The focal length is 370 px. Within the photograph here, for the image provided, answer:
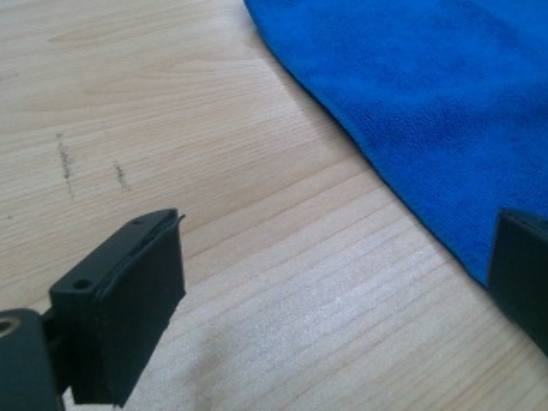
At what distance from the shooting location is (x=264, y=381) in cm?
12.2

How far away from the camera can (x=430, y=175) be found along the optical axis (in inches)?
6.59

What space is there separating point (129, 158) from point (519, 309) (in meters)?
0.161

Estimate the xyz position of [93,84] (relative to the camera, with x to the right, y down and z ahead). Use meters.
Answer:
(-0.096, -0.064, 0.203)

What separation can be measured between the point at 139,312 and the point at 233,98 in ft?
0.474

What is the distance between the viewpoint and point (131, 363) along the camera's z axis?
74mm

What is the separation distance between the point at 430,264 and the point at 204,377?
0.309 ft

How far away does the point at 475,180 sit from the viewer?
0.544ft

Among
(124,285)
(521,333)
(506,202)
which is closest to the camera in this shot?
(124,285)

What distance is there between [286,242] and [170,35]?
0.517 ft

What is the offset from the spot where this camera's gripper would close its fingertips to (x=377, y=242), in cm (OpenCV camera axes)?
(2.7, 0.8, 3.8)

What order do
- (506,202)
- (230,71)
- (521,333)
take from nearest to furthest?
1. (521,333)
2. (506,202)
3. (230,71)

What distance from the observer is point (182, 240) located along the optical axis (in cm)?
15.1

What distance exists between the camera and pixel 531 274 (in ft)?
0.261

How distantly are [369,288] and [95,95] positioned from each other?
0.167 metres

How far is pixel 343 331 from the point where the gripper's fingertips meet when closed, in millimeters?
42

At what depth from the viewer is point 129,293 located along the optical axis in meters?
0.073

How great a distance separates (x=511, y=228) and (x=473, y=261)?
6.4 centimetres

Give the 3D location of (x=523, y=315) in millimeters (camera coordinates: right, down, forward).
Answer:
(58, 26, 83)

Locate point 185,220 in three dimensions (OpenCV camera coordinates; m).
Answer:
(-0.036, 0.006, 0.156)

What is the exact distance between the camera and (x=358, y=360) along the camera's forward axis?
4.93 inches

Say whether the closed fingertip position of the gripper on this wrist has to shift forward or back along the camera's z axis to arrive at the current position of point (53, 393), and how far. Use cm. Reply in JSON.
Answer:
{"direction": "back", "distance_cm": 6.4}

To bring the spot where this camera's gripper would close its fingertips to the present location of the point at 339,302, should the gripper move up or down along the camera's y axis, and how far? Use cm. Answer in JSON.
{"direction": "down", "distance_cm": 2.8}

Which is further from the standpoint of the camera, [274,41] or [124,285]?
[274,41]

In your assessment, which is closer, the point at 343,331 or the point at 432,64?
the point at 343,331

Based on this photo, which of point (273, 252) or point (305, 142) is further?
point (305, 142)

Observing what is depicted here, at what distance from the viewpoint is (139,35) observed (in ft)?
0.749
